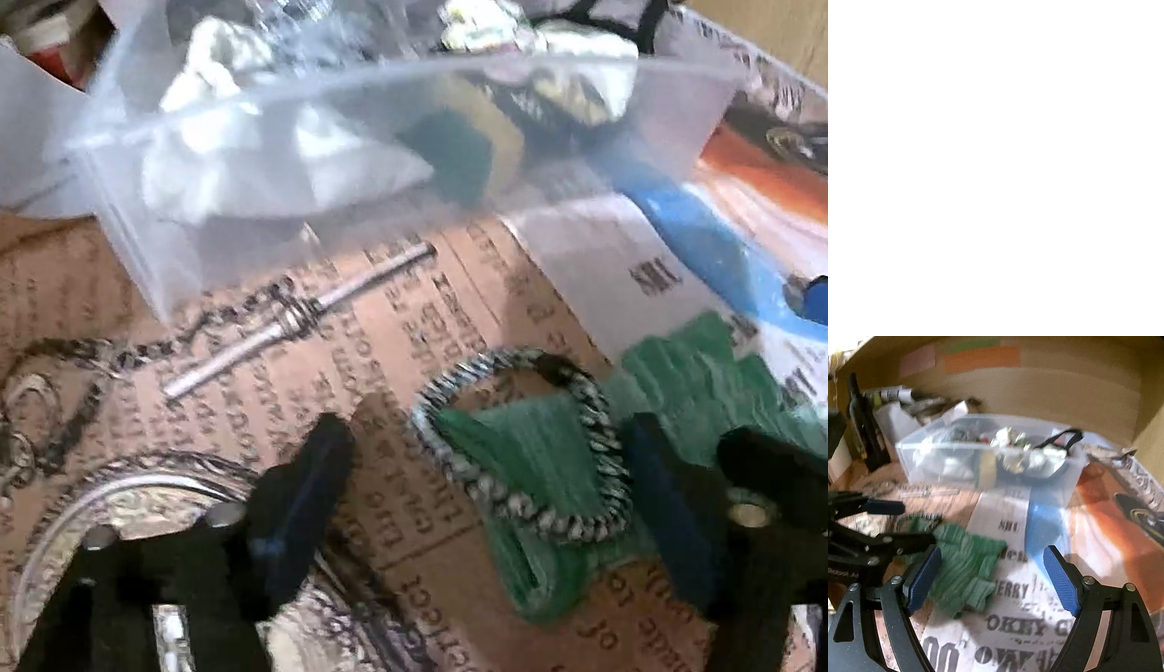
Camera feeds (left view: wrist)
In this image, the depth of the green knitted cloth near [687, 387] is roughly 11.5cm.
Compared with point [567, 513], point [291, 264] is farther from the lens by 6.6cm.
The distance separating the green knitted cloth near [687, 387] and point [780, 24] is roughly 38.4cm.
